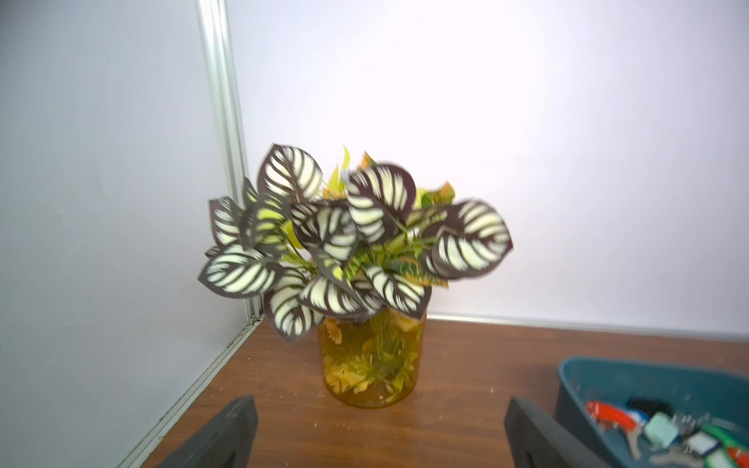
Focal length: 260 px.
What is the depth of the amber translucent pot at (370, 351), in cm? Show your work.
Real span ≈ 13.0 cm
Edge pixels: (322, 358), (420, 358)
Span in pixels = 420 - 322 = 98 px
Distance = focal length * real span / span in pixels = 260 * 13.0 / 98 = 34.5 cm
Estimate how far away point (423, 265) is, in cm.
21.8
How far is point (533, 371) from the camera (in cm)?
39.9
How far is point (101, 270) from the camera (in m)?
0.290
